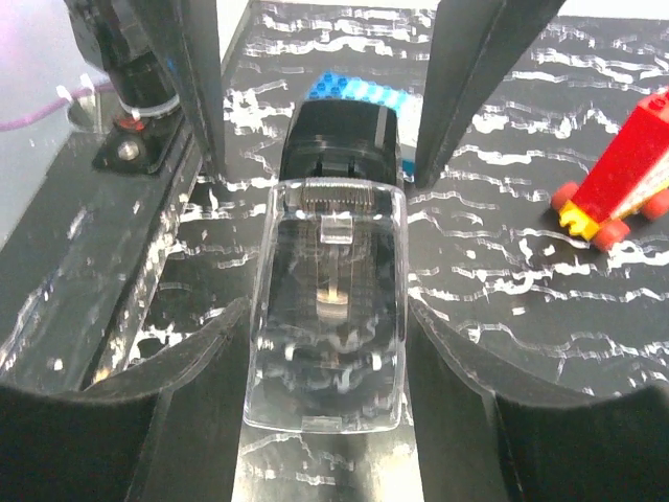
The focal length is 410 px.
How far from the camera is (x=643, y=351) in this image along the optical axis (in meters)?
0.301

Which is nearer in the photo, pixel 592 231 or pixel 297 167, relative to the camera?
pixel 297 167

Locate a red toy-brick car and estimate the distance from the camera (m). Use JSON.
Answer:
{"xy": [617, 174], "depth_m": 0.297}

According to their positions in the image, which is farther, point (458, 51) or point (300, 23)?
point (300, 23)

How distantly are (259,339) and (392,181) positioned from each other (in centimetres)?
6.5

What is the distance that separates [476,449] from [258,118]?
0.427 m

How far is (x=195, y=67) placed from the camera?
0.125 metres

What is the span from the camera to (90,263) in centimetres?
34.8

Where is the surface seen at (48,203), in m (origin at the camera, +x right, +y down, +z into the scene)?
(-0.268, -0.048, 0.380)

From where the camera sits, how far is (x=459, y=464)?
82mm

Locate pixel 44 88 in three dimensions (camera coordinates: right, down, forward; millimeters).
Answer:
(-340, -195, 474)

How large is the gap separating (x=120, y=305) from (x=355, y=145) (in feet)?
0.911

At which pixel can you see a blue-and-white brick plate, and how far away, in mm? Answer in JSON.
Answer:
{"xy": [354, 88], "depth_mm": 406}

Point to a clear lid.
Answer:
(329, 315)

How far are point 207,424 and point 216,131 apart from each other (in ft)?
0.343

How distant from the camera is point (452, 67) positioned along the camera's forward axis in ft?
0.454

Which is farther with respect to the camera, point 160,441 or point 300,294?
point 300,294

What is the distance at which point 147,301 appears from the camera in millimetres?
332

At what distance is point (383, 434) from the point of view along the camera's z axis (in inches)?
10.68

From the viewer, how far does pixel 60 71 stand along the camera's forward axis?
1.615 feet
